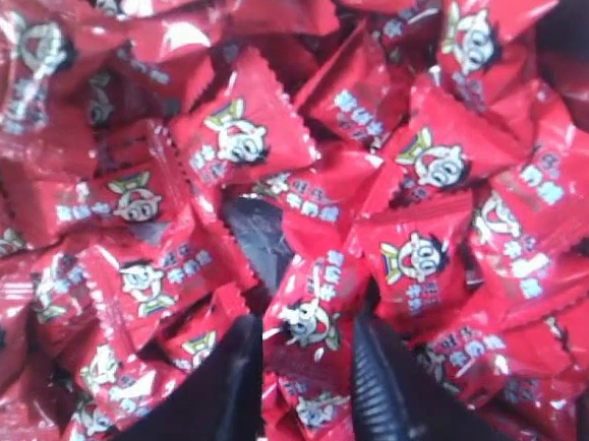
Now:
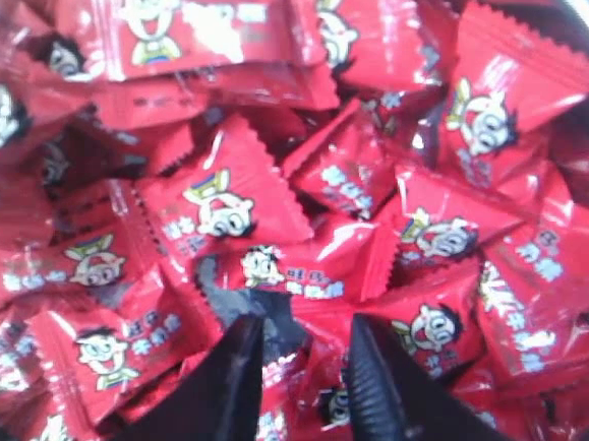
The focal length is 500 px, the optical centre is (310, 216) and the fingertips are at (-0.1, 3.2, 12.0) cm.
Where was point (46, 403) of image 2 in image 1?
[95, 331]
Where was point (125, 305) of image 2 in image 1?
[162, 241]
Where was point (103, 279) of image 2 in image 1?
[142, 215]
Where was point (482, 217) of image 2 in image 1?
[474, 145]
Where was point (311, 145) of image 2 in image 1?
[323, 72]
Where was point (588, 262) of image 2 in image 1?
[588, 184]
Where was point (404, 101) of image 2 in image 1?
[404, 29]
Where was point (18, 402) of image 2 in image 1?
[70, 329]
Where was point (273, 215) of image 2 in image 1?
[284, 142]
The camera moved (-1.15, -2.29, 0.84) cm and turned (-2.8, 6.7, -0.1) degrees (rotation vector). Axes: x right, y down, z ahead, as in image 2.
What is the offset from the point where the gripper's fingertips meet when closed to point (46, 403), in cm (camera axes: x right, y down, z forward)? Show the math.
In image 1: (95, 331)
Lens distortion: small
Corrected for the turn = (95, 331) rotated by (2.8, -6.7, 0.1) degrees = (24, 311)
Parallax in y = 311 − 403 = -92 px
Pixels from centre = 311 − 216 = 95 px
Depth = (focal length × move down − pixels from centre × move ahead) ÷ parallax = (500 × (-2.29) − 95 × 0.84) ÷ (-92) = (-1145 − 79.8) ÷ (-92) = -1224.8 ÷ (-92) = 13.3 cm
Right of the camera = (x − centre x) × depth ÷ focal length = (46 − 310) × 13.3 ÷ 500 = -7.0 cm
Down from the camera = (y − centre y) × depth ÷ focal length = (403 − 216) × 13.3 ÷ 500 = 5.0 cm
Offset = (right, down, depth) − fingertips = (-7.0, 5.0, 13.3) − (-0.1, 3.2, 12.0) = (-6.9, 1.8, 1.3) cm
Would the fingertips close on that exact spot? no
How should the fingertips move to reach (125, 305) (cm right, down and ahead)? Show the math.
In image 1: (162, 241)
Lens distortion: small
Corrected for the turn = (162, 241) rotated by (2.8, -6.7, 0.1) degrees = (96, 217)
Parallax in y = 217 − 305 = -88 px
Pixels from centre = 217 − 216 = 1 px
Depth = (focal length × move down − pixels from centre × move ahead) ÷ parallax = (500 × (-2.29) − 1 × 0.84) ÷ (-88) = (-1145 − 0.84) ÷ (-88) = -1145.84 ÷ (-88) = 13.0 cm
Right of the camera = (x − centre x) × depth ÷ focal length = (125 − 310) × 13.0 ÷ 500 = -4.8 cm
Down from the camera = (y − centre y) × depth ÷ focal length = (305 − 216) × 13.0 ÷ 500 = 2.3 cm
Offset = (right, down, depth) − fingertips = (-4.8, 2.3, 13.0) − (-0.1, 3.2, 12.0) = (-4.7, -0.9, 1.0) cm
Would the fingertips close on that exact spot? maybe
